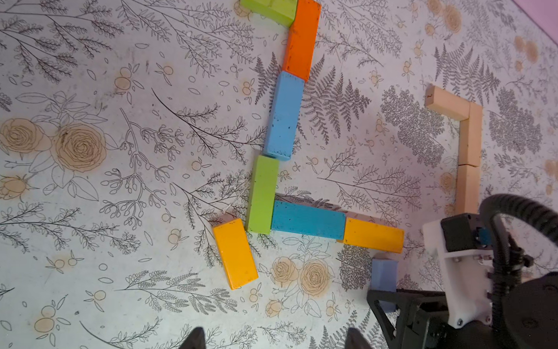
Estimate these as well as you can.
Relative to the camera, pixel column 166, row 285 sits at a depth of 23.2 cm.
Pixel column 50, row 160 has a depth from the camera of 21.1 cm.
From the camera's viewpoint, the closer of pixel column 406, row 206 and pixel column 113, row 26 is pixel column 113, row 26.
